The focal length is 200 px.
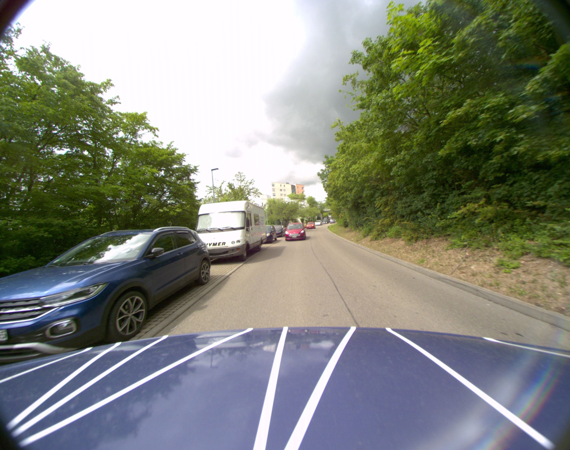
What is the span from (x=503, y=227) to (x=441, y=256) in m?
1.52

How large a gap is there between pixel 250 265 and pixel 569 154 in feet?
28.3

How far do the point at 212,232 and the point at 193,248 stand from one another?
312 cm

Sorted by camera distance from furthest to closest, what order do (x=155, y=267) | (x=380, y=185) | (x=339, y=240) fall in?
(x=339, y=240) > (x=380, y=185) > (x=155, y=267)

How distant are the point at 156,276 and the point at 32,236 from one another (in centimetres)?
564

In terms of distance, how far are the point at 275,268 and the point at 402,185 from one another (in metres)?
5.77

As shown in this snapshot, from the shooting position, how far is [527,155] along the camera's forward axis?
11.6 feet

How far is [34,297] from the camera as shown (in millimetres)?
2323

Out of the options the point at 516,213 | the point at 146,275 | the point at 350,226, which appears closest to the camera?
the point at 146,275

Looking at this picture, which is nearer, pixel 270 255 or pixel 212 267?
pixel 212 267

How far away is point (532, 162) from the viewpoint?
140 inches

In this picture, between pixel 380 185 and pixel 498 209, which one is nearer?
pixel 498 209

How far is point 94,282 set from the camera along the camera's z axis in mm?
2652

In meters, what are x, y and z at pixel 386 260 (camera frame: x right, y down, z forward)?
(3.88, 1.27, 7.71)

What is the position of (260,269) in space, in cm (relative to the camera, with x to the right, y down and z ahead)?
(-99, 162, 773)

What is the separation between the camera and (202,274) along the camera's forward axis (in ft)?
17.3

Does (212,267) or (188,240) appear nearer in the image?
(188,240)

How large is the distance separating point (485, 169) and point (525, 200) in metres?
1.05

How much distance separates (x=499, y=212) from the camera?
5.22 meters

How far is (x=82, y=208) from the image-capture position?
275 inches

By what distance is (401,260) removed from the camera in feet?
23.3

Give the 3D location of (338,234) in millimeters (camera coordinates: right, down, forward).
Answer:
(5458, 707, 20921)

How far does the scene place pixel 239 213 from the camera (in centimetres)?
866
